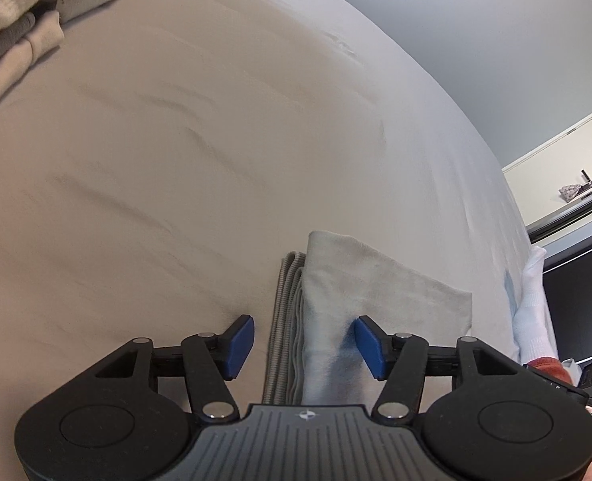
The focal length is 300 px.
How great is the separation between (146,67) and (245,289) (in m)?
0.186

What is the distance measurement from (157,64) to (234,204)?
0.139 m

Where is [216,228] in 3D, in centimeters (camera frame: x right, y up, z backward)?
(-4.5, 0.7, -16.7)

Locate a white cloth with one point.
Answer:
(535, 289)

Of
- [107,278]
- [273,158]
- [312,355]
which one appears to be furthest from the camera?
[273,158]

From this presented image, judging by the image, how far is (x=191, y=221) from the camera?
15.9cm

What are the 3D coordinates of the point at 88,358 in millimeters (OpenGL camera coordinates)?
(-91, -50, -99)

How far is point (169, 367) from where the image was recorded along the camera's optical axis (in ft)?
0.286

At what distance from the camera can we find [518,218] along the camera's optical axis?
910 mm

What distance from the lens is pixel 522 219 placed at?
984 mm

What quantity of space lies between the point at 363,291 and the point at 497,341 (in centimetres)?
33.5

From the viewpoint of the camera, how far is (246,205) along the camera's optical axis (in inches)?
7.39

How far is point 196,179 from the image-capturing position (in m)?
0.172

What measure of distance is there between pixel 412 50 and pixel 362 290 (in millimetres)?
1941

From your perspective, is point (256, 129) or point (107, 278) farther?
point (256, 129)

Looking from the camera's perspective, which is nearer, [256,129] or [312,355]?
[312,355]

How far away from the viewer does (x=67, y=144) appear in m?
0.127

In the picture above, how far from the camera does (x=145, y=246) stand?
0.451 feet

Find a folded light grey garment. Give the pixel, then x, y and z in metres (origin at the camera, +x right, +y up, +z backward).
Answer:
(369, 289), at (0.049, -0.033, -0.194)
